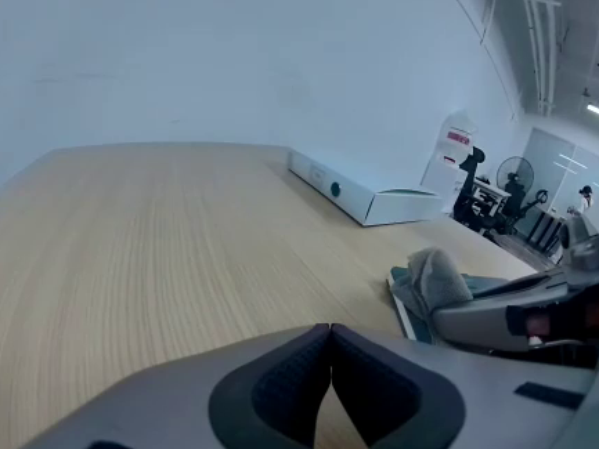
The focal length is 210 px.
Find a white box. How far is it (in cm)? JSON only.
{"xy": [374, 205], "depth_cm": 30.9}
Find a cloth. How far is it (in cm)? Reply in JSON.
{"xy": [432, 283], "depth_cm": 14.7}
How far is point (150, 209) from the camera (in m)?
0.228
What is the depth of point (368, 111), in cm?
105.1
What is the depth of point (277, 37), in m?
0.633
